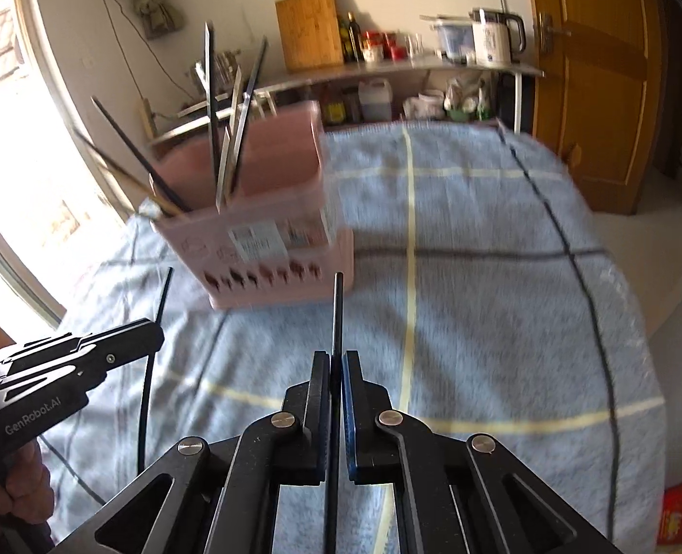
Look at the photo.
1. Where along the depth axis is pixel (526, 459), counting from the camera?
13.5 centimeters
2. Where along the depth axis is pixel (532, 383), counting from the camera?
16.6 centimeters
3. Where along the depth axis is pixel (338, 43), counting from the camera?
111.6 centimeters
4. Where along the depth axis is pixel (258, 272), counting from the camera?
24.6 centimeters
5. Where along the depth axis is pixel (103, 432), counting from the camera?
19.9 centimeters
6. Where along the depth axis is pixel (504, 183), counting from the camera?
31.9 centimeters
